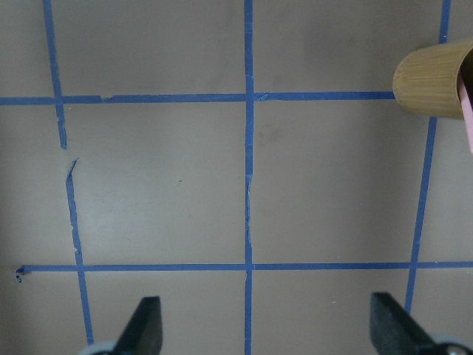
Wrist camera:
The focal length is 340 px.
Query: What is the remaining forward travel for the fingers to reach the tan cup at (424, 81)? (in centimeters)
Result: ~21.5cm
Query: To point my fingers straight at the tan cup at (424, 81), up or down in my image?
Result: Up
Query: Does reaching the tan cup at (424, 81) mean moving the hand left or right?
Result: Right
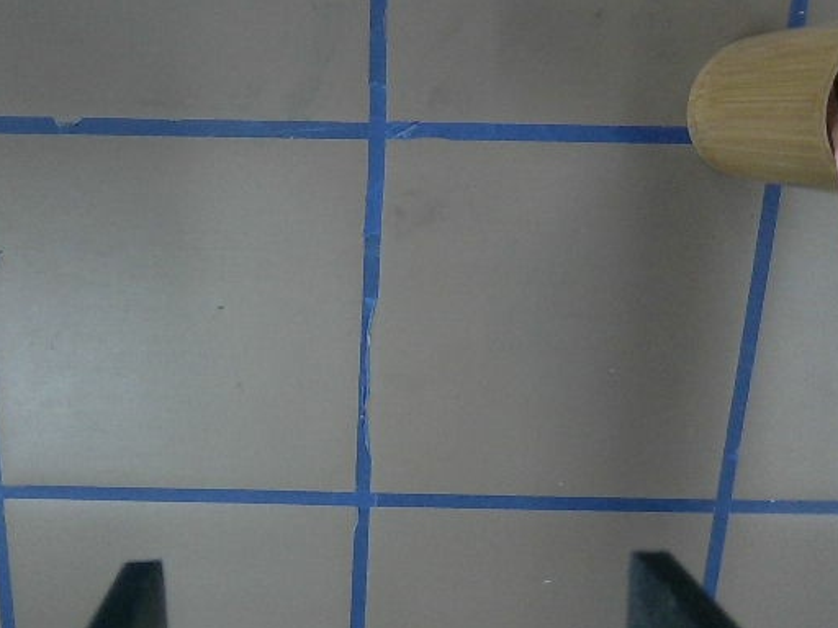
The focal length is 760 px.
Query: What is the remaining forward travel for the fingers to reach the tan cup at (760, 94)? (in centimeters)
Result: ~22.4cm
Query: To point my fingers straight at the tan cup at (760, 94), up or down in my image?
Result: Up
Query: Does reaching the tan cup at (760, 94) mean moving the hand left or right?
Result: Right
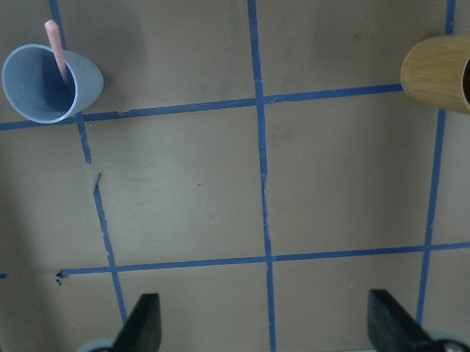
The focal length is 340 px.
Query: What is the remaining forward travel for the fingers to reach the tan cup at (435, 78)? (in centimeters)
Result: ~21.3cm
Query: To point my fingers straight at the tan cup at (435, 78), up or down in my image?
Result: Up
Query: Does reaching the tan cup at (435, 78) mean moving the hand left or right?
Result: Right
